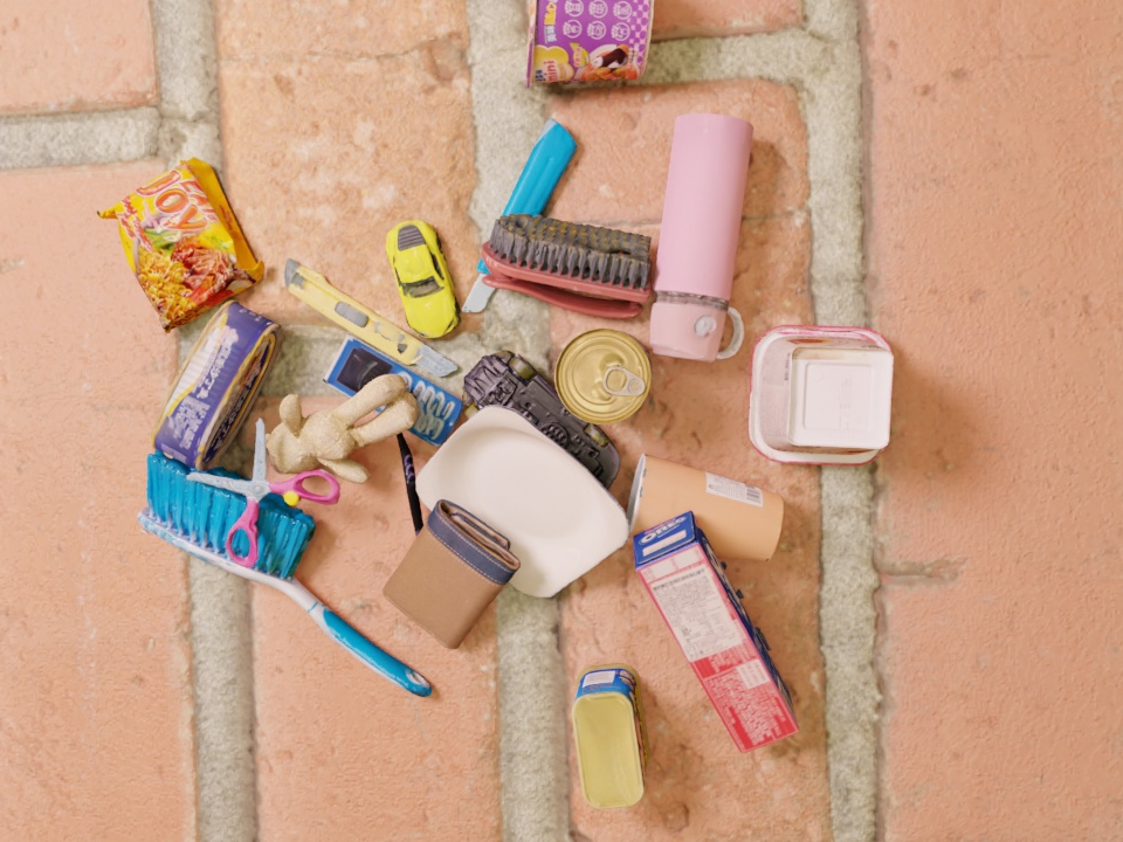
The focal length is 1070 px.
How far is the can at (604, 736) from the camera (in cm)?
91.2
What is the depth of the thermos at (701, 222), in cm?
89.7
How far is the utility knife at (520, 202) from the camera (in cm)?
93.5
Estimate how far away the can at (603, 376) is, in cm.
88.6
